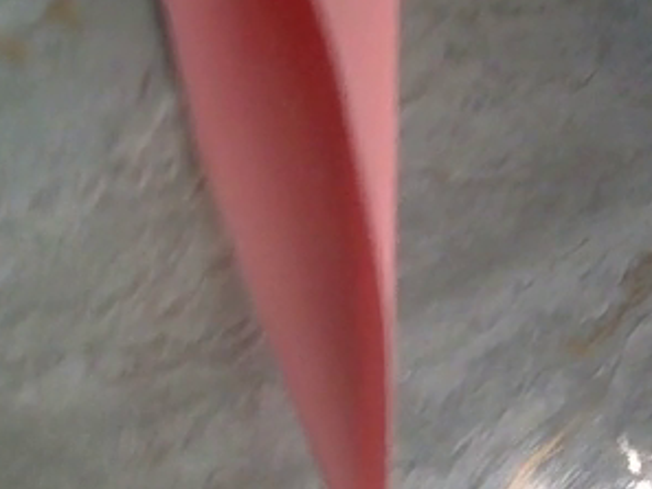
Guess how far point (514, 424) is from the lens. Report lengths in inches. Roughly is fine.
7 in
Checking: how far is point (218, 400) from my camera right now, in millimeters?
117 mm
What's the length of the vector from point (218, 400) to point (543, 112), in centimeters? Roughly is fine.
9 cm
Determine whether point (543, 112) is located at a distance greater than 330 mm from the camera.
no
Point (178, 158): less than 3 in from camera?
no
